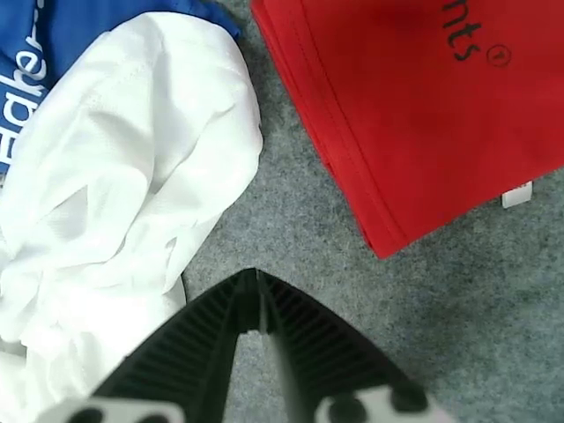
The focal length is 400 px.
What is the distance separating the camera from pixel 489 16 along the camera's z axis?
190 mm

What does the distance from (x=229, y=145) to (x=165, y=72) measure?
0.05 metres

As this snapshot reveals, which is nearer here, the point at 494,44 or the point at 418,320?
the point at 494,44

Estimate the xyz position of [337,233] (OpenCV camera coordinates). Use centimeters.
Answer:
(3.3, 1.1, 22.9)

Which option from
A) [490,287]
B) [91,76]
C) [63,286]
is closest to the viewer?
[91,76]

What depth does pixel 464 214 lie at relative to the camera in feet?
0.74

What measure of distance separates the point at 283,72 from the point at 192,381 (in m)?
0.16

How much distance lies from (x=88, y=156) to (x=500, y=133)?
0.647ft

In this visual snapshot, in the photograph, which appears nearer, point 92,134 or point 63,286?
point 92,134

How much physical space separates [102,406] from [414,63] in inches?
7.54

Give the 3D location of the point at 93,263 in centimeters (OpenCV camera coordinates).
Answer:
(-8.7, 2.4, 18.6)

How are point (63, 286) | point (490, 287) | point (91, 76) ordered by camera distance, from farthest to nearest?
point (490, 287) → point (63, 286) → point (91, 76)

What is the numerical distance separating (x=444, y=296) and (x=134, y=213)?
0.593 feet

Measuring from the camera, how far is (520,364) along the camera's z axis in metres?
0.25

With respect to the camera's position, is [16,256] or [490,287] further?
[490,287]

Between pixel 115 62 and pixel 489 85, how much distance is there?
0.578 ft

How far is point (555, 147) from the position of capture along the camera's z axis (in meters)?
0.21

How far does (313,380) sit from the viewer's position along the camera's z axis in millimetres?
81

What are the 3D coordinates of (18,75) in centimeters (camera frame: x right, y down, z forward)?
(-11.5, -6.1, 17.5)

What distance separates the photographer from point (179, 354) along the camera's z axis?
3.52 inches

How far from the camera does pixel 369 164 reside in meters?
0.21

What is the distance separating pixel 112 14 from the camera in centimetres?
18.6

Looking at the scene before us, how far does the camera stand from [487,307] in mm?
240
